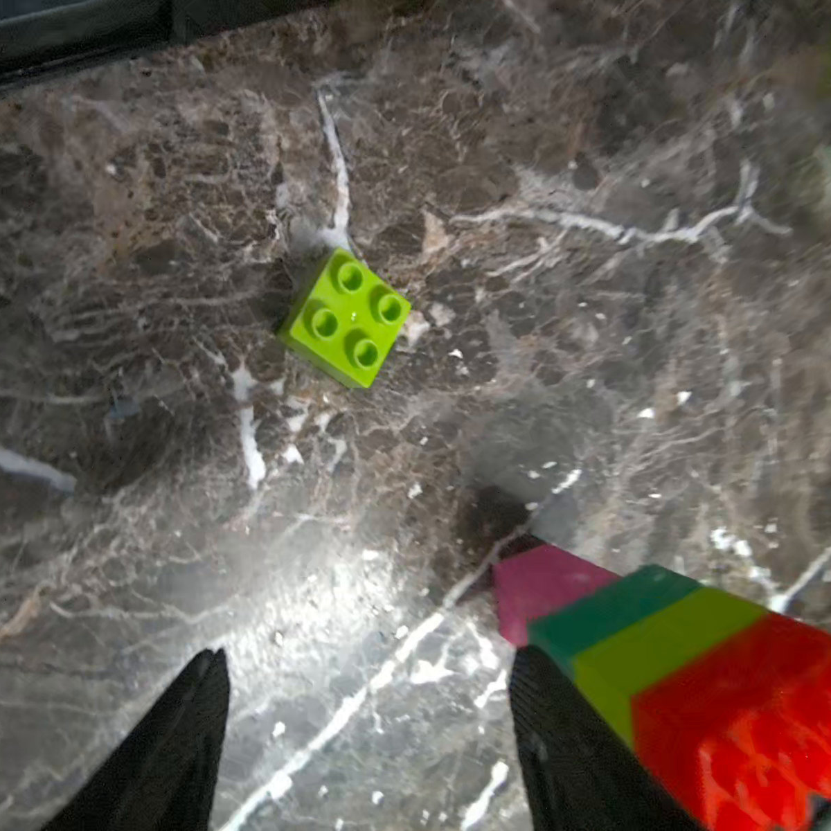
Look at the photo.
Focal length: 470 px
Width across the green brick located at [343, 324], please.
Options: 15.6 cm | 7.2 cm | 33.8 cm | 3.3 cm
3.3 cm
